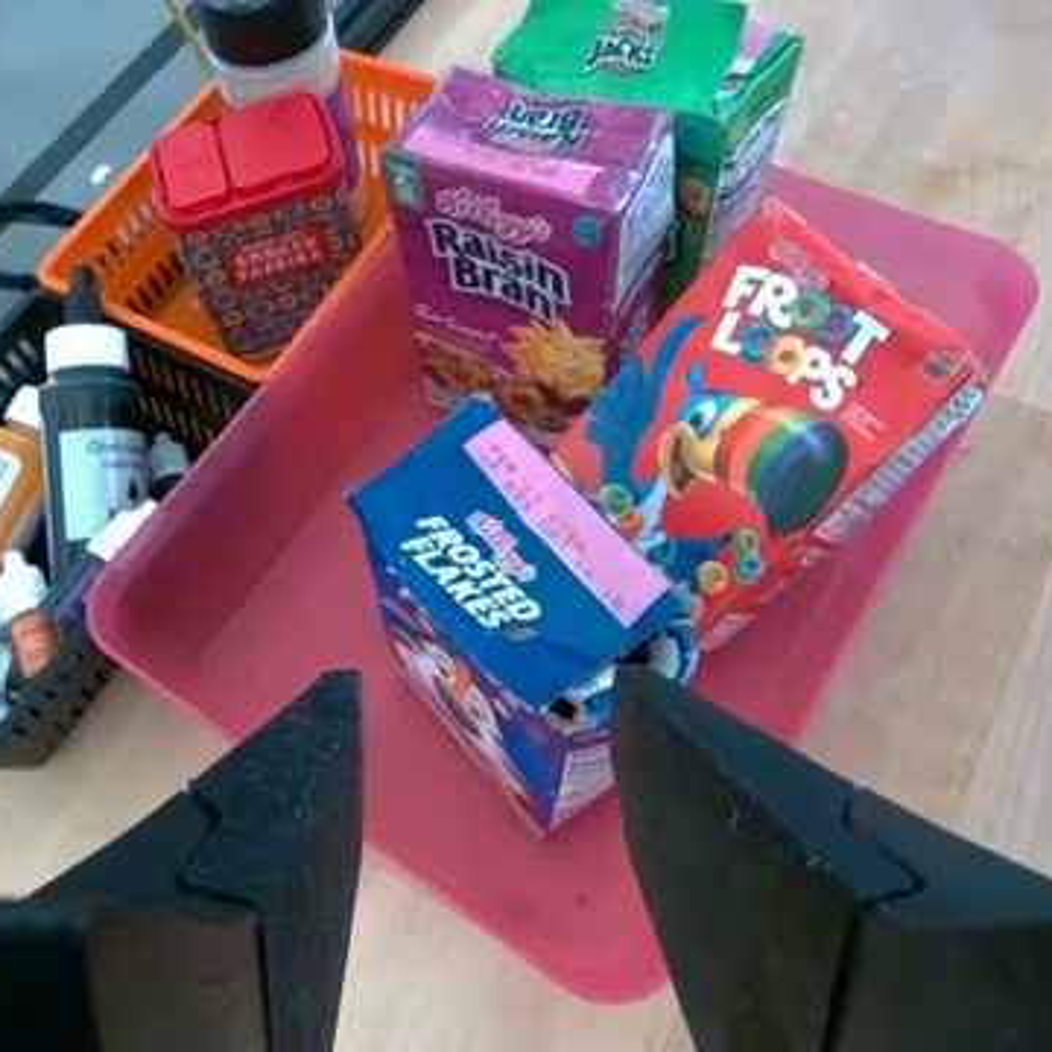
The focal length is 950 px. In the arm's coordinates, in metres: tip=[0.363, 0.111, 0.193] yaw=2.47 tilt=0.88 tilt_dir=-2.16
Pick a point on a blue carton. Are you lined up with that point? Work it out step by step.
Blue carton: pixel (524, 597)
Going straight down, the gripper lands at: (498, 933)
Offset right in the picture ≈ 0.009 m
Offset up in the picture ≈ 0.050 m
Picture right, in the arm's axes = (cos(yaw), sin(yaw)) = (cos(2.47), sin(2.47)) = (-0.783, 0.622)
Picture up, in the arm's axes = (-sin(yaw), cos(yaw)) = (-0.622, -0.783)
Move = offset right × picture right + offset up × picture up = 0.009 × (-0.783, 0.622) + 0.050 × (-0.622, -0.783) = (-0.038, -0.034) m
New position = tip + move = (0.363, 0.111) + (-0.038, -0.034) = (0.325, 0.077) m
Distance to move = √((-0.038)² + (-0.034)²) = 0.051 m
Lined up (within 0.02 m)? 0.051 ≥ 0.02, so no
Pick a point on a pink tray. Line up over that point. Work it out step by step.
Pink tray: pixel (232, 597)
Going straight down, the gripper lands at: (498, 933)
Offset right in the picture ≈ -0.086 m
Offset up in the picture ≈ 0.109 m
Picture right, in the arm's axes = (cos(yaw), sin(yaw)) = (cos(2.47), sin(2.47)) = (-0.783, 0.622)
Picture up, in the arm's axes = (-sin(yaw), cos(yaw)) = (-0.622, -0.783)
Move = offset right × picture right + offset up × picture up = -0.086 × (-0.783, 0.622) + 0.109 × (-0.622, -0.783) = (0.000, -0.139) m
New position = tip + move = (0.363, 0.111) + (0.000, -0.139) = (0.363, -0.028) m
Distance to move = √(0.000² + (-0.139)²) = 0.139 m
Already lined up (within 0.02 m)? 0.139 ≥ 0.02, so no
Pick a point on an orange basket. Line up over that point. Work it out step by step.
Orange basket: pixel (124, 244)
Going straight down, the gripper lands at: (498, 933)
Offset right in the picture ≈ -0.132 m
Offset up in the picture ≈ 0.249 m
Picture right, in the arm's axes = (cos(yaw), sin(yaw)) = (cos(2.47), sin(2.47)) = (-0.783, 0.622)
Picture up, in the arm's axes = (-sin(yaw), cos(yaw)) = (-0.622, -0.783)
Move = offset right × picture right + offset up × picture up = -0.132 × (-0.783, 0.622) + 0.249 × (-0.622, -0.783) = (-0.052, -0.277) m
New position = tip + move = (0.363, 0.111) + (-0.052, -0.277) = (0.311, -0.166) m
Distance to move = √((-0.052)² + (-0.277)²) = 0.282 m
Already lined up (within 0.02 m)? 0.282 ≥ 0.02, so no
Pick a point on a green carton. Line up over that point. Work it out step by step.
Green carton: pixel (682, 56)
Going straight down, the gripper lands at: (498, 933)
Offset right in the picture ≈ 0.064 m
Offset up in the picture ≈ 0.208 m
Picture right, in the arm's axes = (cos(yaw), sin(yaw)) = (cos(2.47), sin(2.47)) = (-0.783, 0.622)
Picture up, in the arm's axes = (-sin(yaw), cos(yaw)) = (-0.622, -0.783)
Move = offset right × picture right + offset up × picture up = 0.064 × (-0.783, 0.622) + 0.208 × (-0.622, -0.783) = (-0.179, -0.123) m
New position = tip + move = (0.363, 0.111) + (-0.179, -0.123) = (0.184, -0.012) m
Distance to move = √((-0.179)² + (-0.123)²) = 0.217 m
Already lined up (within 0.02 m)? 0.217 ≥ 0.02, so no
